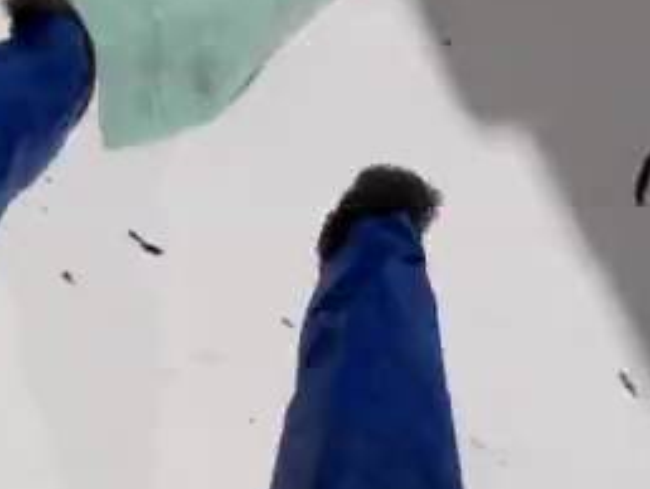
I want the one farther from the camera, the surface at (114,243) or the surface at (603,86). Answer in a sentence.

The surface at (114,243) is deeper.

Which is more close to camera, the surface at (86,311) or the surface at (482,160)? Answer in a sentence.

The surface at (482,160) is nearer the lens.

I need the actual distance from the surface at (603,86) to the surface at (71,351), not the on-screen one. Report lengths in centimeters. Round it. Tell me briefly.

Roughly 17 cm.

